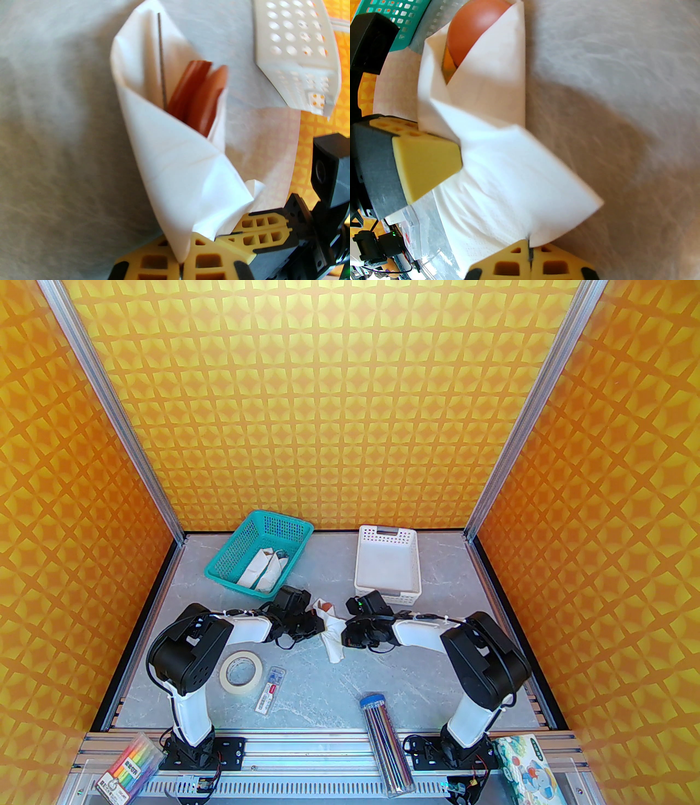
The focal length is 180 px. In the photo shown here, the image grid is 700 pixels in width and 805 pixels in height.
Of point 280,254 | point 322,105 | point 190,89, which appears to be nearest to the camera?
point 190,89

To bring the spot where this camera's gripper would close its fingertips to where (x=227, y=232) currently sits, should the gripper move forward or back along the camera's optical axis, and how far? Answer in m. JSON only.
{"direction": "forward", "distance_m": 0.041}

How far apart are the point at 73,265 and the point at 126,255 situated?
0.092 ft

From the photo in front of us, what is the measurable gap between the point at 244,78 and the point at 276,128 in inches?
5.15

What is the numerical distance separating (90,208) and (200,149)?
0.05 m

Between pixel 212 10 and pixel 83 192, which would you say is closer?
pixel 83 192

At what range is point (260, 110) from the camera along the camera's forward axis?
0.17 meters

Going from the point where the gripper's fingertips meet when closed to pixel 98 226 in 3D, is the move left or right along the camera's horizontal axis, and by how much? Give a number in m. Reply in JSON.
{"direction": "left", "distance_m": 0.028}

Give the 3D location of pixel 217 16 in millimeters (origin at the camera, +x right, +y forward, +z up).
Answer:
(29, 100, 89)

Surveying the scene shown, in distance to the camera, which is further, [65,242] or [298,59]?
[298,59]

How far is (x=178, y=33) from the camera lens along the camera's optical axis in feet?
0.26

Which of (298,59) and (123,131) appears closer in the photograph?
(123,131)

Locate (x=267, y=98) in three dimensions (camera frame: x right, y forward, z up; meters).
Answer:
(0.103, 0.184, 0.053)

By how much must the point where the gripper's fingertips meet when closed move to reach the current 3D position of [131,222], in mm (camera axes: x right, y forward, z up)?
(-16, -12, 10)

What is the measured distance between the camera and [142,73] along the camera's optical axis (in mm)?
68

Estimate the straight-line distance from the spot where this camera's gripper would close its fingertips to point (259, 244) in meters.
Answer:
0.08

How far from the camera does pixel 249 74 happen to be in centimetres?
14.4

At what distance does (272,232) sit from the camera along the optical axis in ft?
0.39

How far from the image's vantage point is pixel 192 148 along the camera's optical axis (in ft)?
0.21

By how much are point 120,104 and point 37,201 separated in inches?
1.90

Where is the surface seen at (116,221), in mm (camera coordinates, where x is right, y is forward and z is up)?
(-26, 73, -34)

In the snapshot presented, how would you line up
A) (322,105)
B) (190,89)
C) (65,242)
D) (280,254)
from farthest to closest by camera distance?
(322,105), (280,254), (190,89), (65,242)

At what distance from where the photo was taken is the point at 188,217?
6.5 cm

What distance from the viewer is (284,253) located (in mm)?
100

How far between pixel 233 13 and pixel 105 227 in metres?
0.17

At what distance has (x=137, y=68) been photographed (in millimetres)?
66

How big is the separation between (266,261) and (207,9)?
0.600 feet
